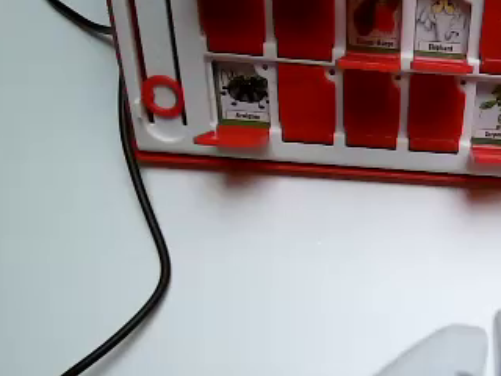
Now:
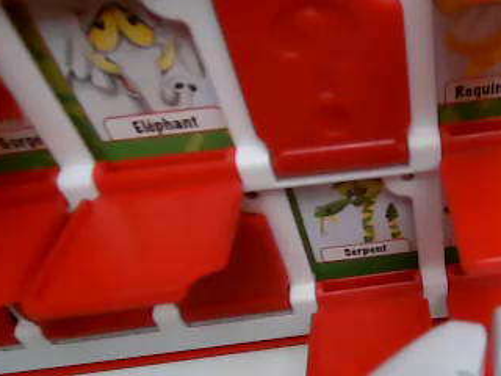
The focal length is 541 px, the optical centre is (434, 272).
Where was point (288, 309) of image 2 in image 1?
[455, 152]
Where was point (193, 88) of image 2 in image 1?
[457, 34]
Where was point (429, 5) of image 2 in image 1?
out of view
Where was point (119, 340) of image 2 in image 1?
[373, 153]
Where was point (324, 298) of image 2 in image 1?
[473, 156]
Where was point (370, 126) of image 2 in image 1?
out of view
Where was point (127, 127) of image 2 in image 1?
[426, 46]
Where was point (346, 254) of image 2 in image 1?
[486, 135]
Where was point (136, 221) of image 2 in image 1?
[434, 65]
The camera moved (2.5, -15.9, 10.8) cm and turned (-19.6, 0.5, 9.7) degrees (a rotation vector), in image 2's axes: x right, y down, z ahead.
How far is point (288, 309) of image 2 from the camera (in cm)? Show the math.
Same point in image 1: (455, 152)
Lens distortion: small
With the camera's turn undone = (455, 152) rotated by (19.6, -0.5, -9.7) degrees = (412, -68)
Shift in y = -68 − 309 = -377 px
Pixels from centre = -68 − 272 = -340 px
Depth = (focal length × move down − pixels from centre × move ahead) / shift = (541 × (-15.9) − (-340) × 10.8) / (-377) = (-8601.9 − (-3672)) / (-377) = -4929.9 / (-377) = 13.1 cm
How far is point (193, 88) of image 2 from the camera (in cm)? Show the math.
Same point in image 1: (457, 34)
Lens distortion: small
With the camera's turn undone = (457, 34) rotated by (19.6, -0.5, -9.7) degrees = (388, -238)
Shift in y = -238 − 88 = -326 px
Pixels from centre = -238 − 272 = -510 px
Depth = (focal length × move down − pixels from centre × move ahead) / shift = (541 × (-15.9) − (-510) × 10.8) / (-326) = (-8601.9 − (-5508)) / (-326) = -3093.9 / (-326) = 9.5 cm
